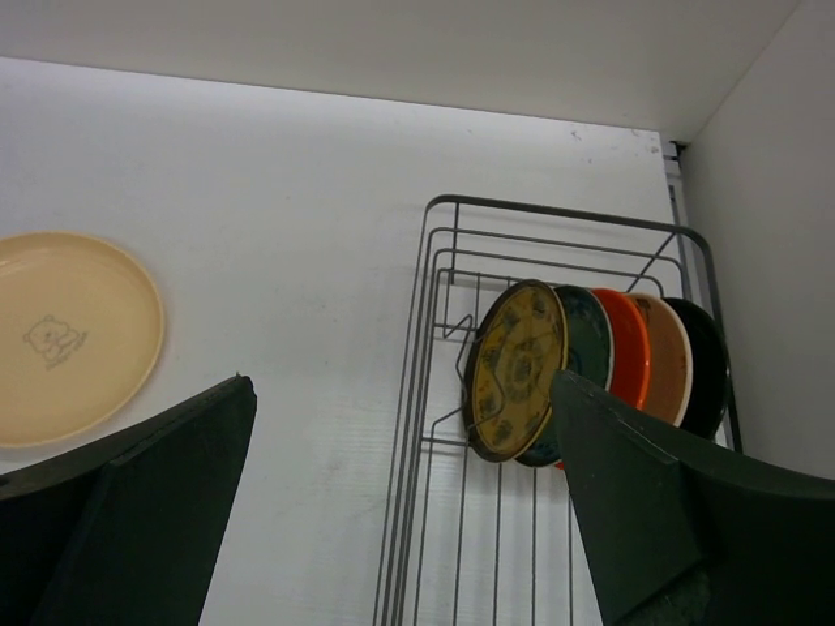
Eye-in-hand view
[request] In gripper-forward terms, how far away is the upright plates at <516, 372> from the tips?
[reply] 15.6 centimetres
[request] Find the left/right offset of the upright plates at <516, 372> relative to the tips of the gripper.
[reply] right by 8.5 centimetres
